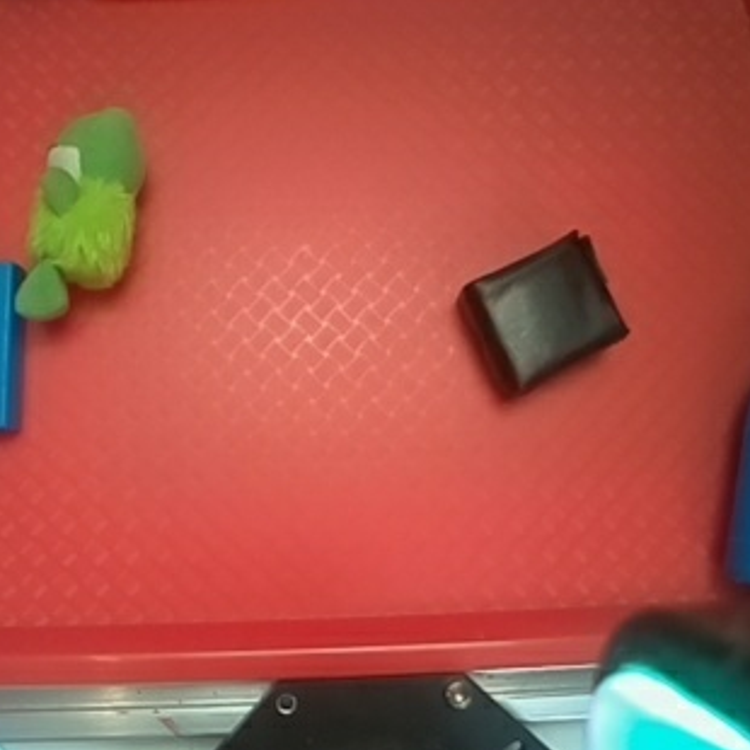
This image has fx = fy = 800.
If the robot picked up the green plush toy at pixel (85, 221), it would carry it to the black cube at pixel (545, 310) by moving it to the right in the frame.
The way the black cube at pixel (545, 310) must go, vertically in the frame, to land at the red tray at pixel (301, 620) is down.
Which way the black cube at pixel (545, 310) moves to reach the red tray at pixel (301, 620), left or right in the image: left.
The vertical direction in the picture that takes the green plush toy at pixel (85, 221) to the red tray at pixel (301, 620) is down.
